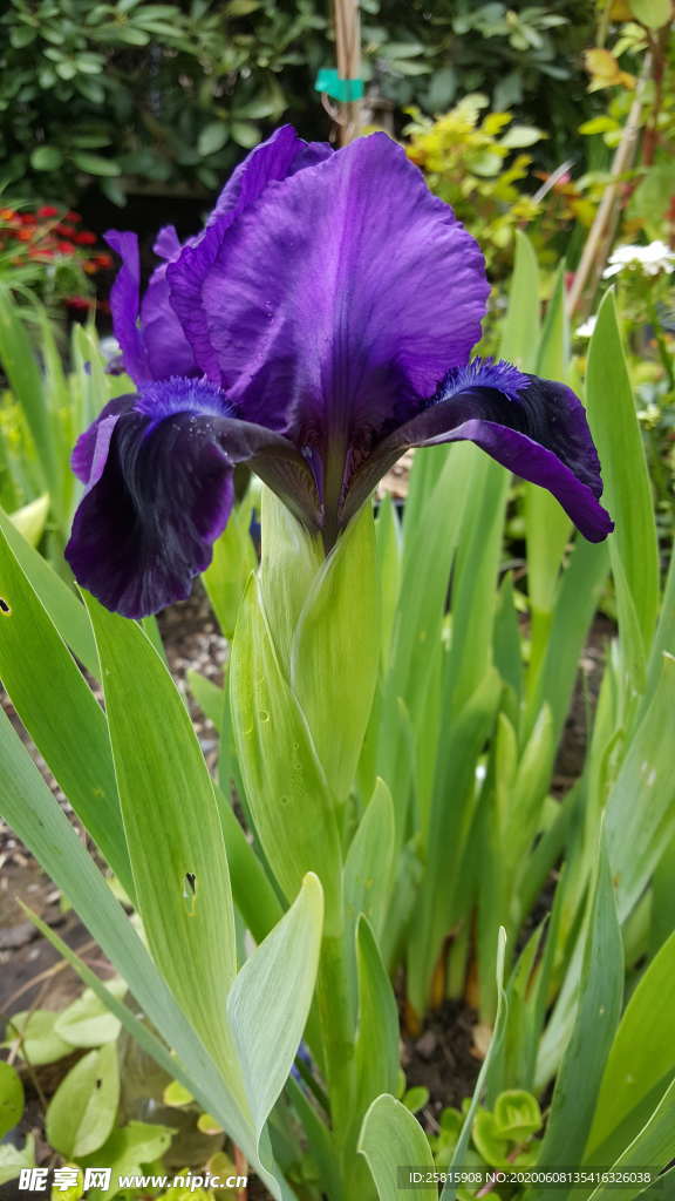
A gripper closing on the purple iris flower located at 301,366 needs an opening of about 7 centimetres.
The width of the upright purple petal located at 336,297 is 4 centimetres.
